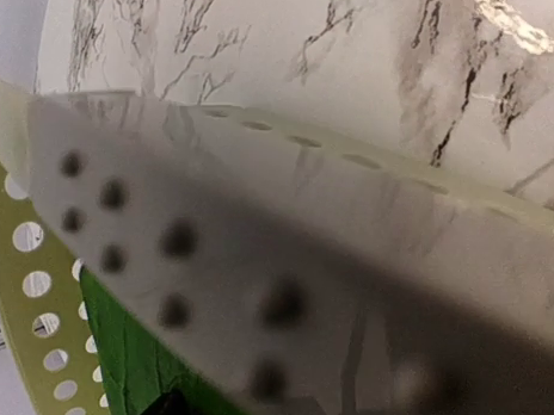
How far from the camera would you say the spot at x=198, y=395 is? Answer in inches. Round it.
4

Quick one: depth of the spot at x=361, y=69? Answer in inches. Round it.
4

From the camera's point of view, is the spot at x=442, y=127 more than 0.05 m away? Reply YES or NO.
YES

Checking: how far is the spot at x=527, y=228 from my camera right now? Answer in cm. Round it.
8

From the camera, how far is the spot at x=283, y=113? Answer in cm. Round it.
12

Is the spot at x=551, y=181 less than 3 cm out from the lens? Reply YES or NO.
NO

